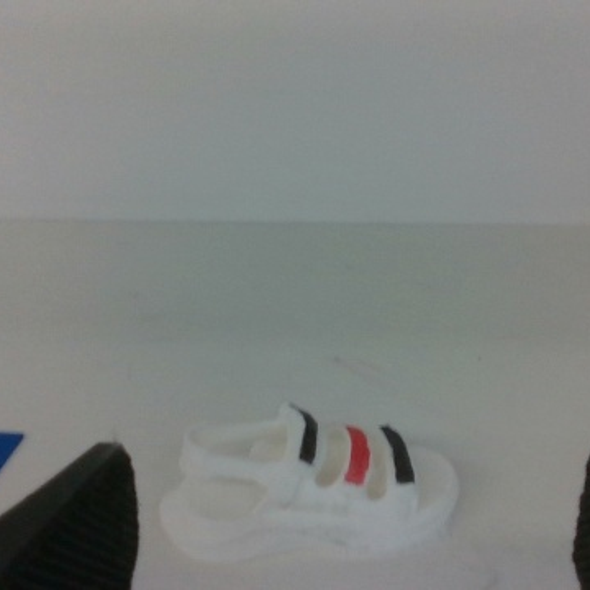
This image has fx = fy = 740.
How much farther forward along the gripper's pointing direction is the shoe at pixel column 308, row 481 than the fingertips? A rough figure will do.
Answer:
Something like 7 in.
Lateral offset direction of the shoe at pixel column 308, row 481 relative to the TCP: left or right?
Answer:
For the shoe at pixel column 308, row 481, it's left.
